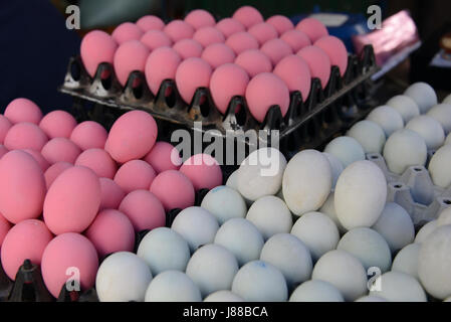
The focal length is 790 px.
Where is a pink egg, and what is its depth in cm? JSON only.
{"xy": [72, 200], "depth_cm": 67.4}
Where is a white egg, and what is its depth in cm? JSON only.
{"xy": [361, 195], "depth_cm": 68.9}
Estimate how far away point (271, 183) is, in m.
0.74
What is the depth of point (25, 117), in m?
0.90
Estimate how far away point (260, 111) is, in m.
0.85
